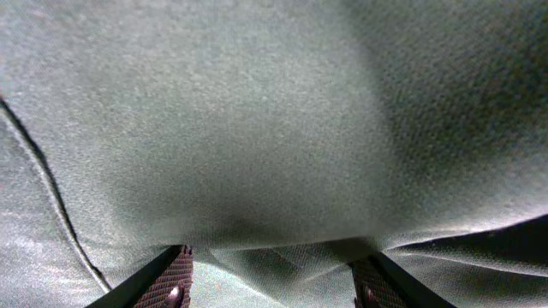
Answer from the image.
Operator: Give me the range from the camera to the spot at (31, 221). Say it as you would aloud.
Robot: nine centimetres
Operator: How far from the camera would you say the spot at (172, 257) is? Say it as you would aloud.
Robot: eight centimetres
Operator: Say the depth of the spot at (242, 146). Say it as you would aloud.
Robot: six centimetres
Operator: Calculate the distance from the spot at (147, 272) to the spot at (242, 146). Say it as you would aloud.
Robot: four centimetres
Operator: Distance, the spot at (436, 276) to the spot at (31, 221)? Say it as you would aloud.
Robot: fifteen centimetres
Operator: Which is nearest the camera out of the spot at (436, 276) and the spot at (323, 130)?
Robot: the spot at (323, 130)
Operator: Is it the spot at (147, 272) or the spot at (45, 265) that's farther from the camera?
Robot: the spot at (45, 265)
